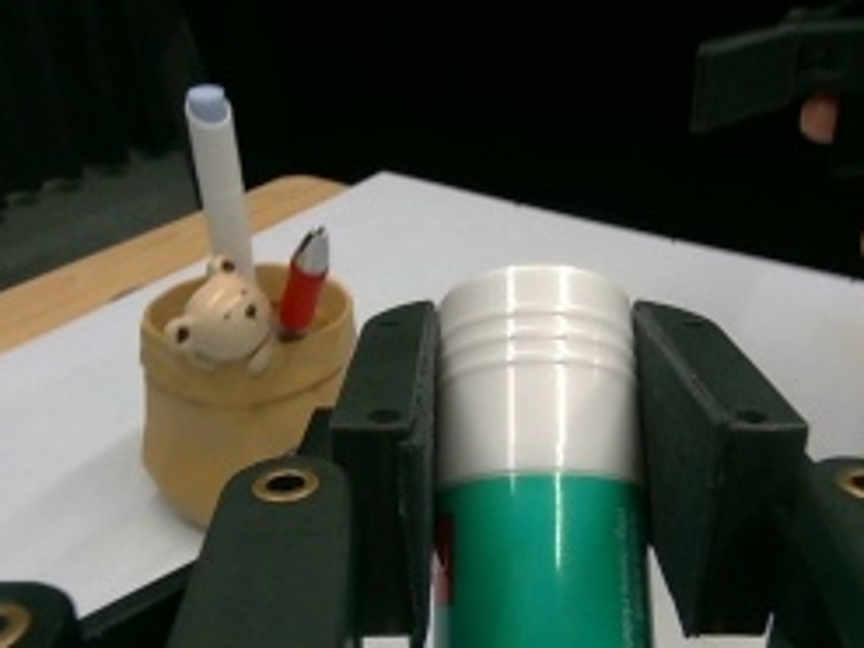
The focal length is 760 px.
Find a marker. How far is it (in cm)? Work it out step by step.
Position in the image: (208, 113)
Edges: (204, 84), (234, 267)
Size in the image = √((234 − 204)² + (267 − 84)²) = 185 px
Real size ≈ 5.6 cm
Distance = focal length × real size / size in the image = 760 × 5.6 / 185 = 23.0 cm
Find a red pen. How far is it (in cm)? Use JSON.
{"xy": [313, 253], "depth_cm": 21.7}
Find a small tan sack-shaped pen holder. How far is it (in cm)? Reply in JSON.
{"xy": [229, 411], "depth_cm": 25.8}
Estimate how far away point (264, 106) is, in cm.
137.3
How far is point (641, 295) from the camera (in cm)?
47.7
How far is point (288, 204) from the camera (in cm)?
61.5
